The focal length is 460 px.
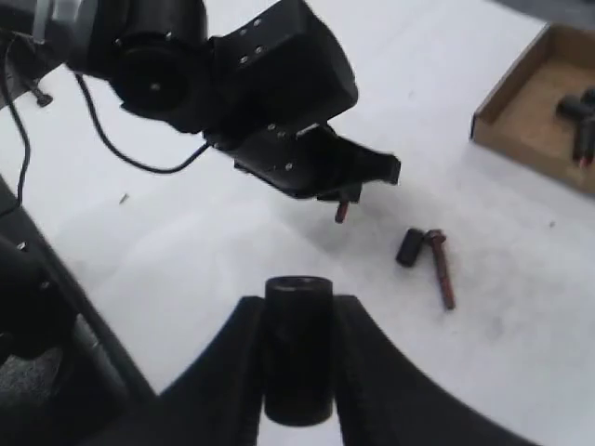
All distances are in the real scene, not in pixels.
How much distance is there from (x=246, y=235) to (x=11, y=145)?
40.4 cm

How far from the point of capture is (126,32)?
0.238 meters

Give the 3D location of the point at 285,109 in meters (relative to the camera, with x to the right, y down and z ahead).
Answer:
(-0.009, -0.059, 0.284)

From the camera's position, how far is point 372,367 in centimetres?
8.2

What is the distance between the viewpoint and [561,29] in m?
0.509

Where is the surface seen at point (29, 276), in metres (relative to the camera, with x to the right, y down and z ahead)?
(-0.264, 0.071, 0.449)

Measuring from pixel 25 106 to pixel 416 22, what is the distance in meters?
0.588

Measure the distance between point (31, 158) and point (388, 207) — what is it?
0.490 metres

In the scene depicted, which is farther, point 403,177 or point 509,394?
point 403,177

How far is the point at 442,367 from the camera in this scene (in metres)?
0.393

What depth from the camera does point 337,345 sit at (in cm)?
10.5

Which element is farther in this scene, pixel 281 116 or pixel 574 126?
pixel 574 126

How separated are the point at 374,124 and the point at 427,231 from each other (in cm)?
15.6

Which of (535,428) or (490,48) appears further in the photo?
(490,48)

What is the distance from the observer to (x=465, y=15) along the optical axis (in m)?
0.615

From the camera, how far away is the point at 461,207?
1.537 feet

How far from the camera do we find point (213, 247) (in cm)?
49.8

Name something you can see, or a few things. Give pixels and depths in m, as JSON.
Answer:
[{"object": "dark sleeve", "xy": [298, 357], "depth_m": 0.107}]
